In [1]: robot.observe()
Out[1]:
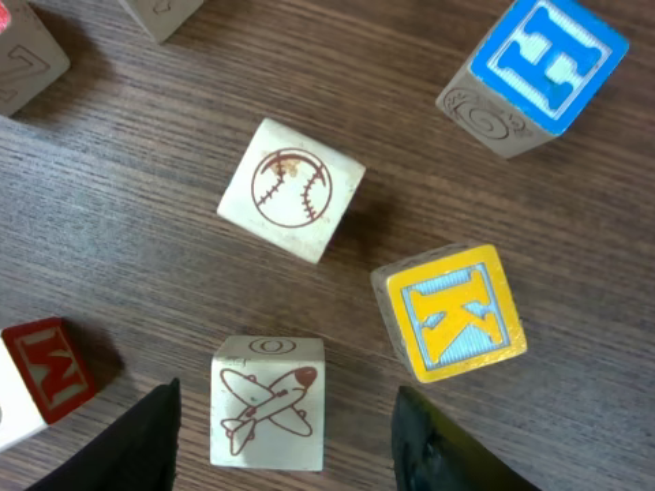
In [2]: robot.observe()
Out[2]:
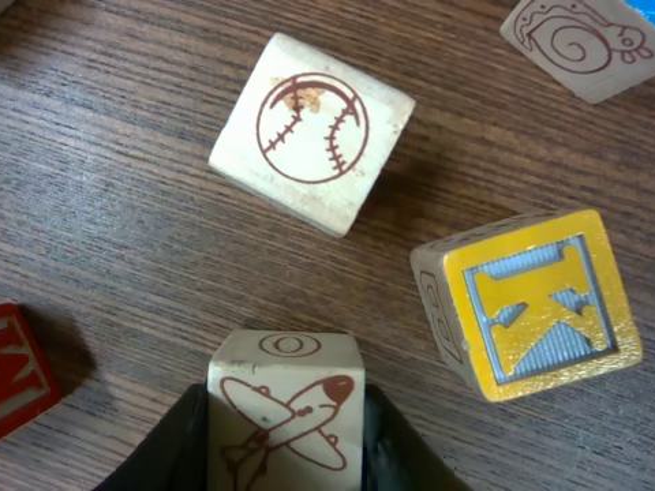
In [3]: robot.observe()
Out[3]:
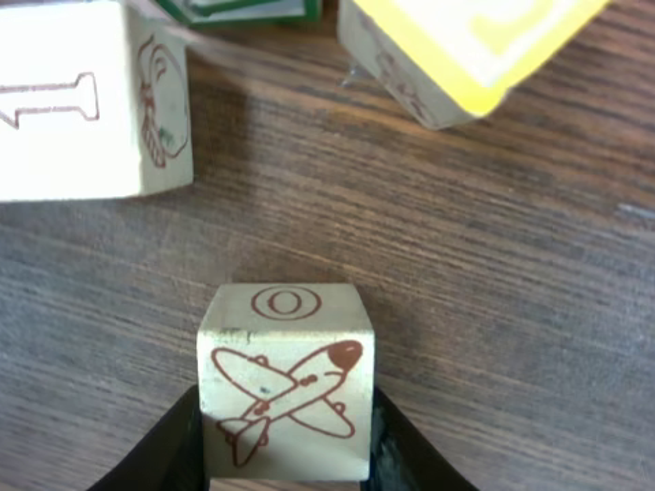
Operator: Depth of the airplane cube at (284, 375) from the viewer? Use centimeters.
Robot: about 7.8 centimeters
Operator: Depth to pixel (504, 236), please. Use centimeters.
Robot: about 10.1 centimeters
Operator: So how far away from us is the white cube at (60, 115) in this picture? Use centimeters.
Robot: about 6.6 centimeters
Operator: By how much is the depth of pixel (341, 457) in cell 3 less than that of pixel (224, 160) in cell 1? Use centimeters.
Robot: 6.2 centimeters
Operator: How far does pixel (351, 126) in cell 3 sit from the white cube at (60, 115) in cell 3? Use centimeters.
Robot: about 5.6 centimeters
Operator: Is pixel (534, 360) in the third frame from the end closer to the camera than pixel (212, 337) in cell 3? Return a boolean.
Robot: false
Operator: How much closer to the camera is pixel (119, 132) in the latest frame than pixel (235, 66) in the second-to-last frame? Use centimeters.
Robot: 4.5 centimeters
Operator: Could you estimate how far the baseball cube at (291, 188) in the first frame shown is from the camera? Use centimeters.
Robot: about 11.4 centimeters
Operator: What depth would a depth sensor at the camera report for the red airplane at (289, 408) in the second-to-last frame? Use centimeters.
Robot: about 8.3 centimeters
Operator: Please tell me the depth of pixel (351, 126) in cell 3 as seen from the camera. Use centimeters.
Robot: about 9.6 centimeters
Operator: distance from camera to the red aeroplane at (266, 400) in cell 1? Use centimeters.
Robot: about 11.4 centimeters
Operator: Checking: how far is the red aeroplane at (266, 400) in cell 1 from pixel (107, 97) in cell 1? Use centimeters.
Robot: about 11.1 centimeters
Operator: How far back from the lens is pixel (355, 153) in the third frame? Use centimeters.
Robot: about 9.8 centimeters
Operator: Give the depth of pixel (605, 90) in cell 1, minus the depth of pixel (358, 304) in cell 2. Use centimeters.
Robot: 3.6 centimeters
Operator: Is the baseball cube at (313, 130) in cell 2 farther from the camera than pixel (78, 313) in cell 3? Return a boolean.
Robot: false
